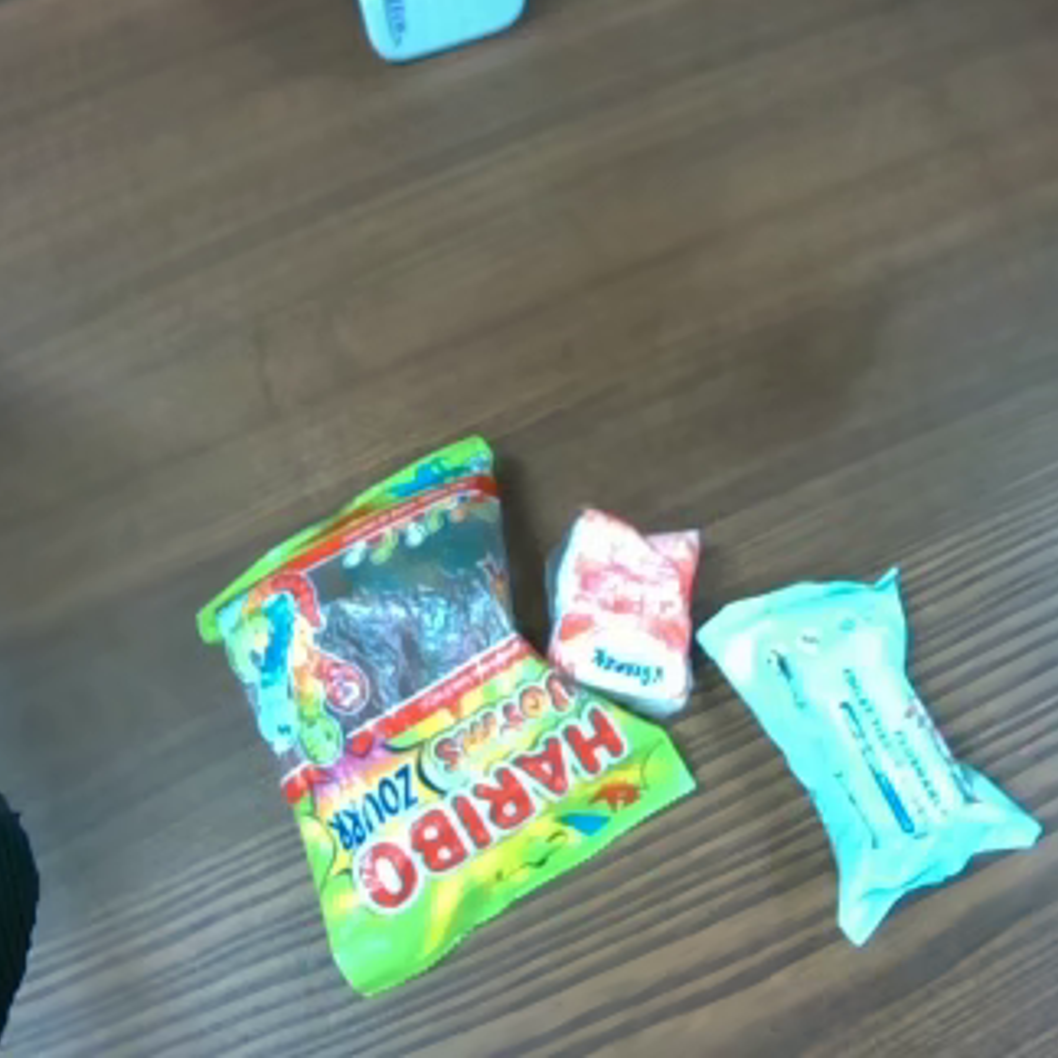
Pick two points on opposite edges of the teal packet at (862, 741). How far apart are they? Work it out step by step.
True span ~ 11.6 cm
Edge pixels: (778, 593), (941, 879)
Span in pixels = sqrt((941 - 778)**2 + (879 - 593)**2) = 329 px
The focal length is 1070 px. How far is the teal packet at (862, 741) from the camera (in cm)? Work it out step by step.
Distance from the camera = focal length * true span / span in pixels = 1070 * 11.6 / 329 = 37.7 cm
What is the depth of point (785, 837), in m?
0.40
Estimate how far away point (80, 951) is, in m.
0.39
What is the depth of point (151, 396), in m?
0.49
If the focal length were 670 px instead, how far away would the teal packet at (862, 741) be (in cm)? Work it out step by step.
Distance from the camera = focal length * true span / span in pixels = 670 * 11.6 / 329 = 23.6 cm
